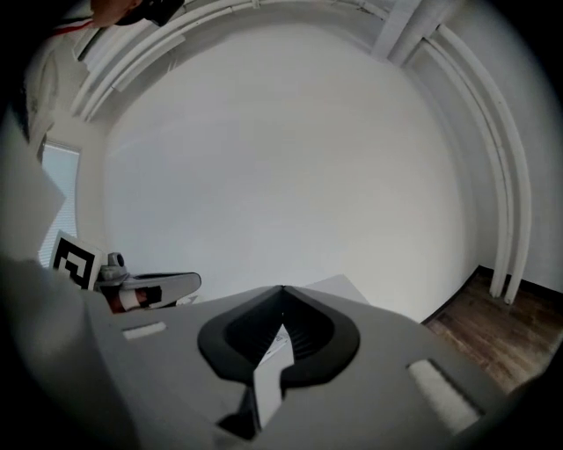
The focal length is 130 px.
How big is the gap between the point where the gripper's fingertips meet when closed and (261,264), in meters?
0.47

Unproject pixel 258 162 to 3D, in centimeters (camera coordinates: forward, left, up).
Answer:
(53.2, 10.8, 25.7)

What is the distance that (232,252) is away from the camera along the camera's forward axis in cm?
55.4

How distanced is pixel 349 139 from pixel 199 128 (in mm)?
754

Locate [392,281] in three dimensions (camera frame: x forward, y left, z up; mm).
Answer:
(502, -527, -288)

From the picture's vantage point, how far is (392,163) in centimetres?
48.6

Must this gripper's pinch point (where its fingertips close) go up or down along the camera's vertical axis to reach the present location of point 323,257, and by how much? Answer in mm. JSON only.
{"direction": "down", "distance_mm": 91}

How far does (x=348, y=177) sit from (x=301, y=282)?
1.605ft

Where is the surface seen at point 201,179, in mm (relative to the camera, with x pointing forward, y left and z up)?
(553, 391, 202)

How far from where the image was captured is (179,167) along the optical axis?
1.840ft

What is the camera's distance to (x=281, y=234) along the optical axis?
0.54m

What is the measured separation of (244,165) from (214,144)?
8.21 inches

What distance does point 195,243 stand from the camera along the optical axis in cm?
56.7

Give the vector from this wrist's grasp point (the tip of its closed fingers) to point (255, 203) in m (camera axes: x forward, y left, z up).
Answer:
(0.432, 0.109, 0.131)

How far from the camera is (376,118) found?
482 mm

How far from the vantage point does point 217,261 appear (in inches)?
22.10

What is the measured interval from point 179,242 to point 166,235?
0.329 feet

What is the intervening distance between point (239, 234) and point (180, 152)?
1.840 ft

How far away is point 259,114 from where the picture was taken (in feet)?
1.72

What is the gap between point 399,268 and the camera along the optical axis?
0.50 meters

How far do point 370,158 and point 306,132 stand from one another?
1.012ft

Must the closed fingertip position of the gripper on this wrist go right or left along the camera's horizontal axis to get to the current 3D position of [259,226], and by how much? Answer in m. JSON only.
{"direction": "left", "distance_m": 0.094}
